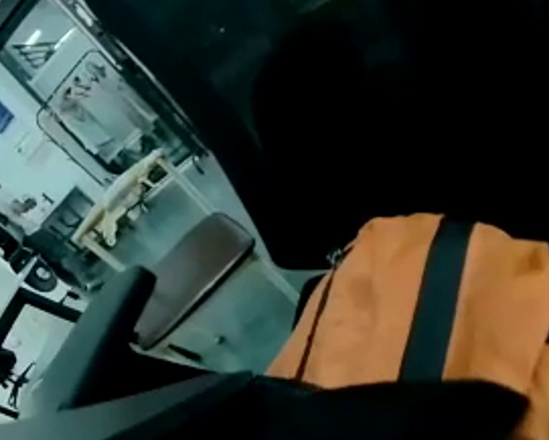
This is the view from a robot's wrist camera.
1. How far from the camera would you say the point at 57,118 is? (Unit: cm) Leave out the unit.
254.2
2. How far from the camera would you say the point at 225,258 is? (Unit: cm) Leave out the unit.
72.2
3. How far from the camera would you say the point at 391,43 is? (Unit: cm) Leave out the unit.
26.3
4. How far from the camera would you say the point at 144,248 is? (Unit: cm) Leave out the unit.
261.9
5. How far from the camera would you say the point at 152,49 is? (Unit: cm) Leave out the unit.
32.1
